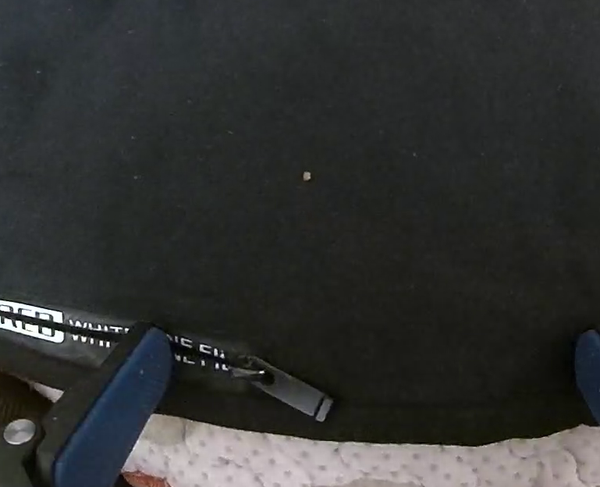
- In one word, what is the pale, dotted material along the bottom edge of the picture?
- Fabric
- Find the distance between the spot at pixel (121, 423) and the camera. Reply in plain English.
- The estimated depth of the spot at pixel (121, 423) from the camera is 89 millimetres.
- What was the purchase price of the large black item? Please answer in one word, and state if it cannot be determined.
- Unknown
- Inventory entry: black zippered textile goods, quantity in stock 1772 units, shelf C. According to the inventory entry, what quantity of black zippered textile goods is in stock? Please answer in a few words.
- 1772 units
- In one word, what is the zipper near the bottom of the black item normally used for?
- Fastening
